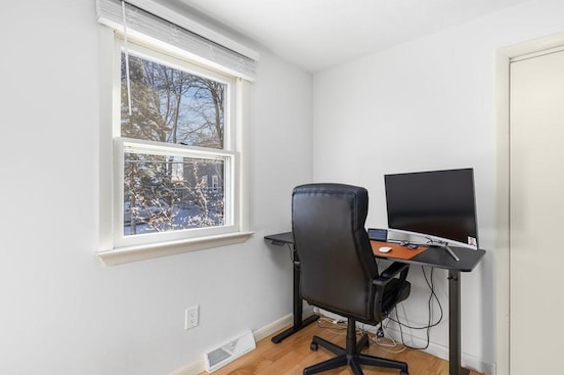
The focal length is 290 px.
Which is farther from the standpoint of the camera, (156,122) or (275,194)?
(275,194)

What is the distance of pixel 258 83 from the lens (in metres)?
2.36

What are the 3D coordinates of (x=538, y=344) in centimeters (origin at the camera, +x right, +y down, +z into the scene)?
(154, 94, 160)

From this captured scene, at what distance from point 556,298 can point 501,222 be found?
50cm

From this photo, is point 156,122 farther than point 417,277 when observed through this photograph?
No

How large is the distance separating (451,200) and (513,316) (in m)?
0.84

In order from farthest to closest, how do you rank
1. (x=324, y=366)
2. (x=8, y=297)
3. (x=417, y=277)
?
(x=417, y=277) → (x=324, y=366) → (x=8, y=297)

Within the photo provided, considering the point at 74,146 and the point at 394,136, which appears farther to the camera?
the point at 394,136

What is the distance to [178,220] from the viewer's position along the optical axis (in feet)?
6.31

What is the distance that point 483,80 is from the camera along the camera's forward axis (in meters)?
1.85

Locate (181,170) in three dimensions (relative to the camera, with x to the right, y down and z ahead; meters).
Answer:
(-0.66, -0.11, 1.94)

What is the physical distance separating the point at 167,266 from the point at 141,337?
1.36ft

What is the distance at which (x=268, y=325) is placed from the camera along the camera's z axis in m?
2.37

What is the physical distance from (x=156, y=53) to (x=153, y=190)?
83 centimetres

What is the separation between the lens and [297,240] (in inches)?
69.2

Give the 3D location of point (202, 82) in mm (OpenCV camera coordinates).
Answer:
(-557, -740, 2062)

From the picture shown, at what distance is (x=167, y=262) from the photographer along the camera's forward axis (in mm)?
1789

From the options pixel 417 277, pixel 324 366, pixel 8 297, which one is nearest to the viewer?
pixel 8 297

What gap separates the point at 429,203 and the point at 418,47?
1.25 metres

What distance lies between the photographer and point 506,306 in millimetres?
1710

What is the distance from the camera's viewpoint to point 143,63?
1.78m

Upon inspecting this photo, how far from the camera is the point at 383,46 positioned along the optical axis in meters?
2.32

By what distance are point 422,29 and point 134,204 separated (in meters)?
2.29
